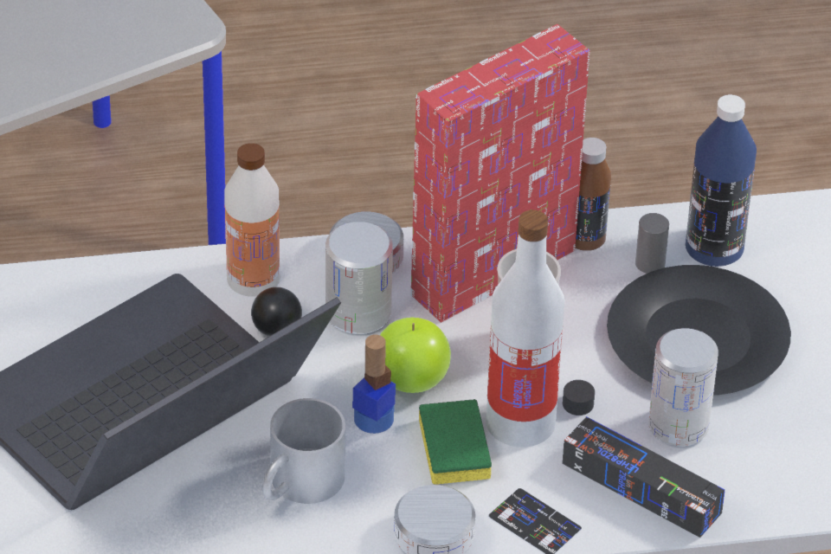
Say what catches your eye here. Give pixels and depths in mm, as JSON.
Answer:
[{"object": "cube", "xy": [373, 399], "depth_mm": 3487}]

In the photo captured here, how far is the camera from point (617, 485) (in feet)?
11.37

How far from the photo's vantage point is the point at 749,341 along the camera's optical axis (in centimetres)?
363.5

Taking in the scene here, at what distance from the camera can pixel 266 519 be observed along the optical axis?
3.44 metres

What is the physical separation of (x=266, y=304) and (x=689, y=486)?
0.52 meters

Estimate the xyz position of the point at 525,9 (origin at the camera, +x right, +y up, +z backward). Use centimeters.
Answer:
(18.1, 44.1, -539.0)

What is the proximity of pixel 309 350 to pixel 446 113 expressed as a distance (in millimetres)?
298

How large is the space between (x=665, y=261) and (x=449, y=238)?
290 millimetres

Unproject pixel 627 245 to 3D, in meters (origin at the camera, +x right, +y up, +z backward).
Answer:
(0.243, 0.036, -3.748)

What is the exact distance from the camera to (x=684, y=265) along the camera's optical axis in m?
3.71

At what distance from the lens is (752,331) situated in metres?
3.64

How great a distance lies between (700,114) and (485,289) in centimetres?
161.2

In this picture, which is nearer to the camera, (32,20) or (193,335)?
(193,335)

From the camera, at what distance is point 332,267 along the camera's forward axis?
3.58 m

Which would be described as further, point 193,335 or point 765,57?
point 765,57

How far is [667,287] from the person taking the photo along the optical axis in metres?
3.69

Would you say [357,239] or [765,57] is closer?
[357,239]

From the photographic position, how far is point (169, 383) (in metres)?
3.56
